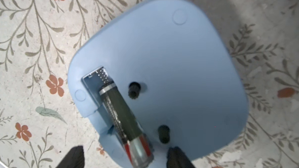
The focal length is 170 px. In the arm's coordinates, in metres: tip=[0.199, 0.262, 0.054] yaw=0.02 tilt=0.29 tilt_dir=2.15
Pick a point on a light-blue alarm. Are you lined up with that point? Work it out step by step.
Light-blue alarm: pixel (167, 59)
Spot straight below the gripper: (127, 155)
Error right in the picture ≈ 0.020 m
Error up in the picture ≈ 0.053 m
Picture right, in the arm's axes = (cos(yaw), sin(yaw)) = (cos(0.02), sin(0.02)) = (1.000, 0.020)
Picture up, in the arm's axes = (-sin(yaw), cos(yaw)) = (-0.020, 1.000)
Move = error right × picture right + error up × picture up = 0.020 × (1.000, 0.020) + 0.053 × (-0.020, 1.000) = (0.019, 0.053) m
New position = tip + move = (0.199, 0.262) + (0.019, 0.053) = (0.218, 0.315) m
Length of the move = √(0.019² + 0.053²) = 0.056 m
Lined up (within 0.02 m)? 0.056 ≥ 0.02, so no
